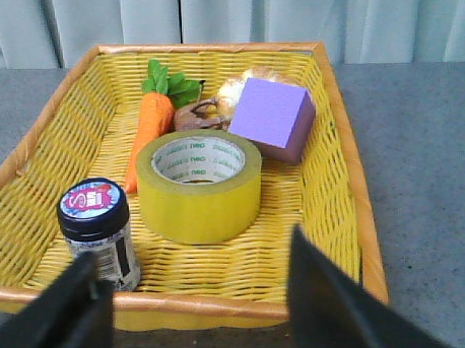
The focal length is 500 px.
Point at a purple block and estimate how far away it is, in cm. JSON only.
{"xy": [274, 115], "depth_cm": 46.1}
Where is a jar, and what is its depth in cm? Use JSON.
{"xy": [93, 208], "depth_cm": 33.1}
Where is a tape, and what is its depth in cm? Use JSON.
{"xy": [211, 191], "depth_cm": 39.4}
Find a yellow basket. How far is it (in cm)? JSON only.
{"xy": [3, 252], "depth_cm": 37.9}
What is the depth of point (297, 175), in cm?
48.7
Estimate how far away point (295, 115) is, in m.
0.453
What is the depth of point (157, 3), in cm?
70.5
